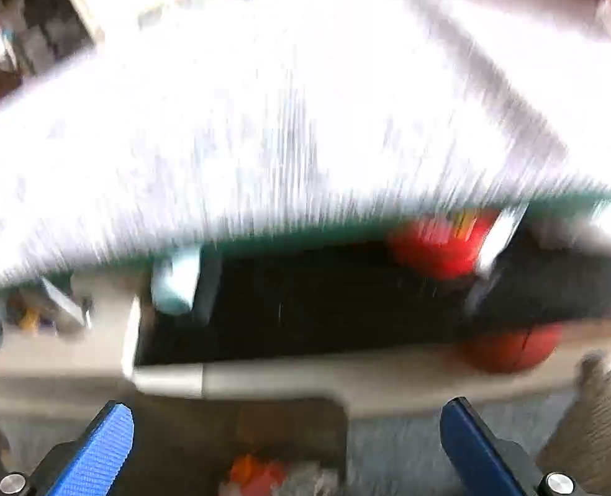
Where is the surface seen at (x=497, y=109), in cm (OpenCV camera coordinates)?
(9.3, -7.0, 16.1)

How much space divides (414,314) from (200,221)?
20.8cm

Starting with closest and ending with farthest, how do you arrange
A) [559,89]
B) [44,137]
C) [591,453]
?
[591,453], [559,89], [44,137]

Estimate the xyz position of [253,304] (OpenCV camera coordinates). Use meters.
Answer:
(-0.045, 0.049, 0.327)

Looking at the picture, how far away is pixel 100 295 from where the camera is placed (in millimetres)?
356

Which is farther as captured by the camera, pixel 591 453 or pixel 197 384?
pixel 197 384

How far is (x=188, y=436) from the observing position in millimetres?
246

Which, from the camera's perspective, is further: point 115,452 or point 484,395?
point 484,395

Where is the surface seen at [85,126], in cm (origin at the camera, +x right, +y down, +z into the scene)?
(-16.4, -9.9, 24.8)

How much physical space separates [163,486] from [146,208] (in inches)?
17.28

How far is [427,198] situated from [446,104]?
0.226 ft

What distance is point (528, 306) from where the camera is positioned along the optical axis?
286mm

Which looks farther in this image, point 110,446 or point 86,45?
point 86,45

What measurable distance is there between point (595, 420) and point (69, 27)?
2361mm

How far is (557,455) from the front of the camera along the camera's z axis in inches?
5.27

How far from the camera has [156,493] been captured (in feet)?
1.35

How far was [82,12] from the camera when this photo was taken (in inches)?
46.71

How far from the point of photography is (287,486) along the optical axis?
37.3 cm

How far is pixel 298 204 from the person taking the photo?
0.14m

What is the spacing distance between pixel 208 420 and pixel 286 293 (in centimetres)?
12.7

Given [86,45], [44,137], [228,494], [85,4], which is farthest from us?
[86,45]

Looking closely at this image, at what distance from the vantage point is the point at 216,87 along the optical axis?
0.23m

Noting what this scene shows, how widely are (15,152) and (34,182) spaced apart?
0.11 meters
